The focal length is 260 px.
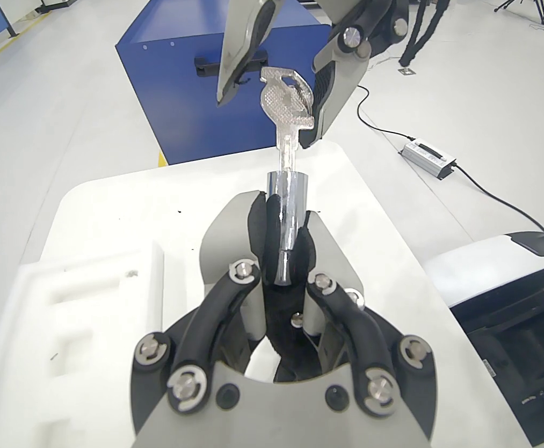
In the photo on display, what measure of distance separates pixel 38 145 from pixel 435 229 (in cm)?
248.0

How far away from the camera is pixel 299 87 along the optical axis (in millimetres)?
125

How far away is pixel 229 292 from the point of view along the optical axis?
0.08 m

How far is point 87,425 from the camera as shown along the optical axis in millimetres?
261

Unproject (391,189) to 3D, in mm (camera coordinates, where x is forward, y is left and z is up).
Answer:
(1330, -637, 185)

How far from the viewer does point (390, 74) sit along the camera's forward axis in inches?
83.61

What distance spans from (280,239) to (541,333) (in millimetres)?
826

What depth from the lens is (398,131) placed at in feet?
5.35

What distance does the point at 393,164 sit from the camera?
1446 millimetres

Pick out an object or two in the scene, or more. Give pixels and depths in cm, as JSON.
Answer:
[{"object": "lock", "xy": [287, 198], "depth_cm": 11.3}]

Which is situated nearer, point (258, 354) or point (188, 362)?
point (188, 362)

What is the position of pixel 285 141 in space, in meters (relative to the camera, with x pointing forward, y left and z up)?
(0.120, -0.006, 0.039)

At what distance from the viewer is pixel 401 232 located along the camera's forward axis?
1159 millimetres

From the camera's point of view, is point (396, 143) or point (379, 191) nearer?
point (379, 191)

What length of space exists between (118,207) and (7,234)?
4.209 ft

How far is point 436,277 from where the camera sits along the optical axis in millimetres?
663

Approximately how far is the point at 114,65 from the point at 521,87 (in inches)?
147.42

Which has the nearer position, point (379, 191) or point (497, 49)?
point (379, 191)
